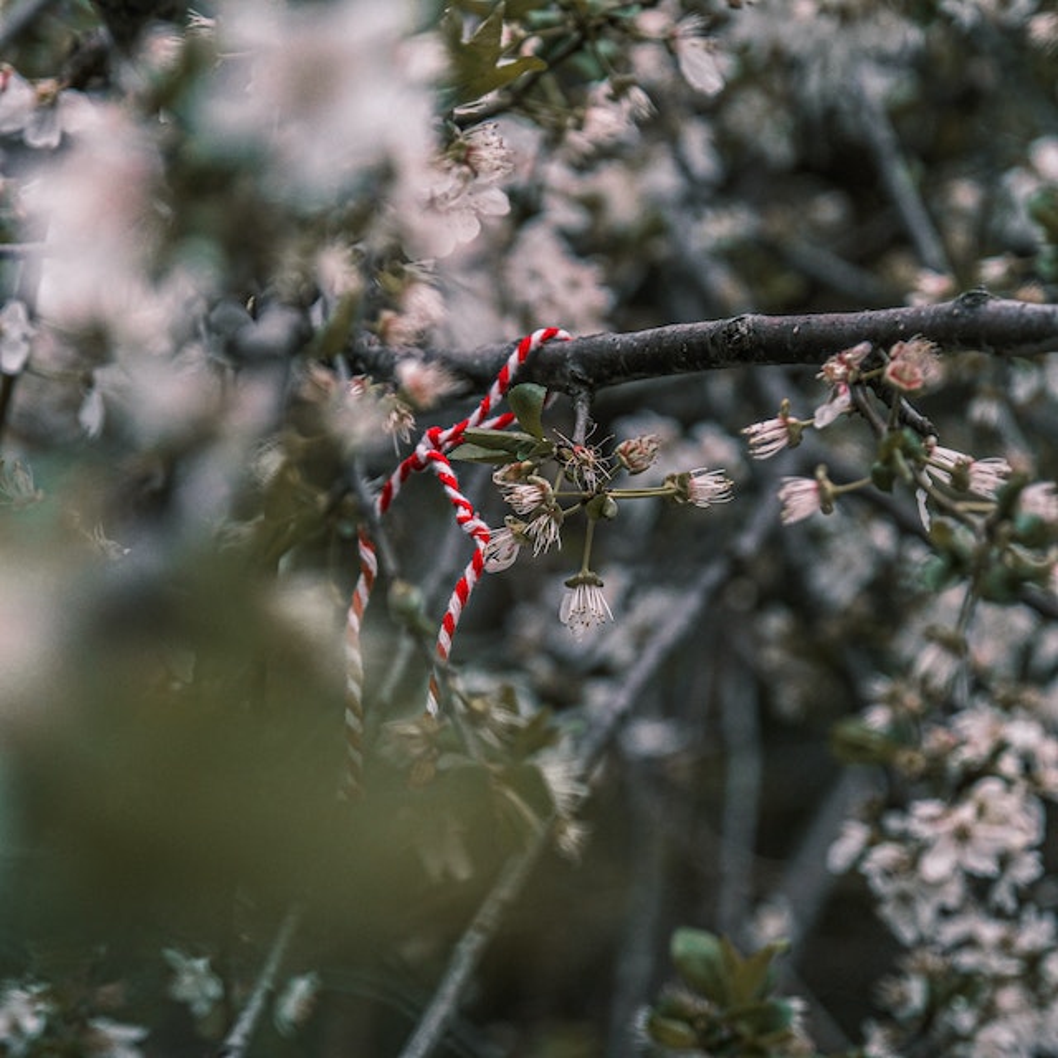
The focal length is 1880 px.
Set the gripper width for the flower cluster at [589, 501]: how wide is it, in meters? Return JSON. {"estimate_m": 0.056}
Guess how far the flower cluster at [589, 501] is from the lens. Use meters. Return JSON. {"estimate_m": 0.419}
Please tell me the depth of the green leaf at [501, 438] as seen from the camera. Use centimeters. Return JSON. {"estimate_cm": 42.9}
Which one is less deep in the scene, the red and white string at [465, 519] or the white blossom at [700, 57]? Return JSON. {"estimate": "red and white string"}
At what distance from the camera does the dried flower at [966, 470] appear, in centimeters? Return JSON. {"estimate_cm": 41.6}
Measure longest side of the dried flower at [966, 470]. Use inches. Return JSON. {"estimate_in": 0.7}
